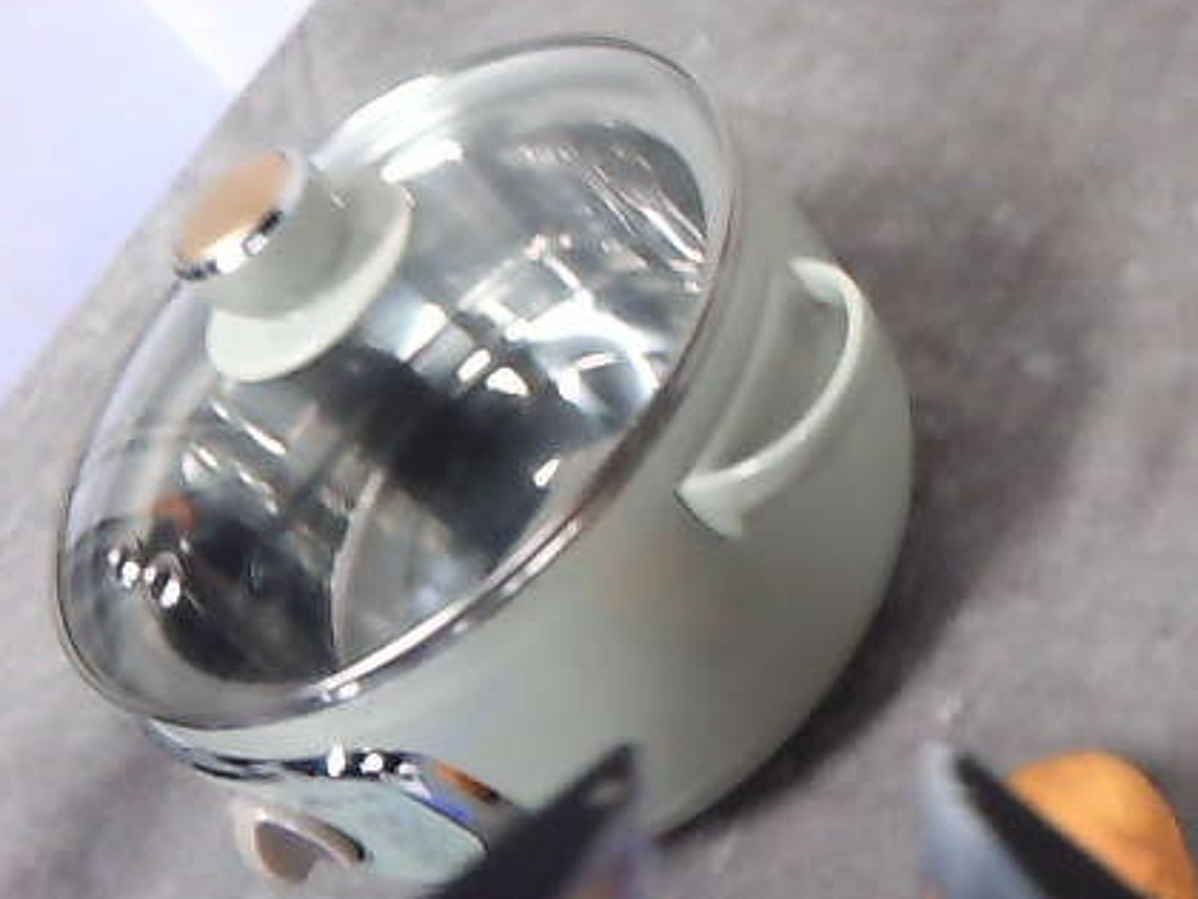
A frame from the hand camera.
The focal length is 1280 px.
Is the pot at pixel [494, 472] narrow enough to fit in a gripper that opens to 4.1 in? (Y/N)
N.

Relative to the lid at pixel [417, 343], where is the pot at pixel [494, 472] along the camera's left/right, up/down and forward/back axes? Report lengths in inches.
0.9 in right, 1.8 in down, 0.8 in forward.

